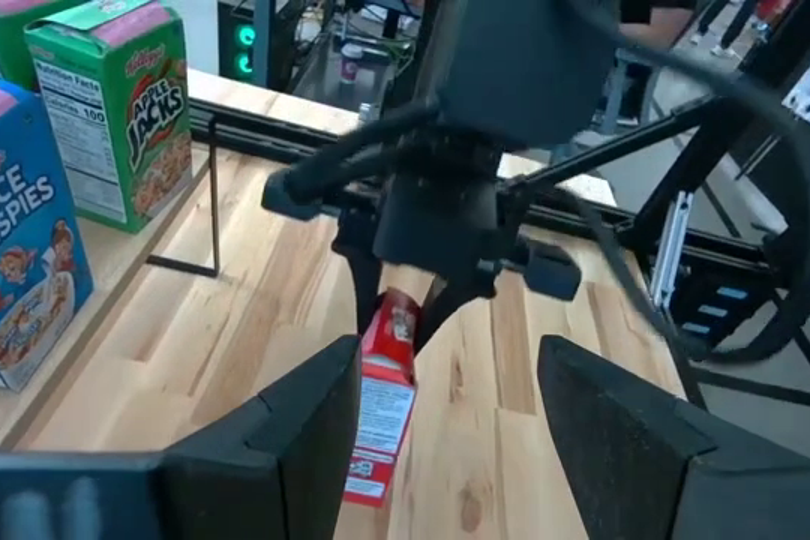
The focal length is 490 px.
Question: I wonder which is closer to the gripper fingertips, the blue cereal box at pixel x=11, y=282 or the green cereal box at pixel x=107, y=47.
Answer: blue cereal box

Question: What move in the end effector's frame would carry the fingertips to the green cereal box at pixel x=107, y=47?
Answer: left by 16.2 cm, up by 8.0 cm, forward by 16.6 cm

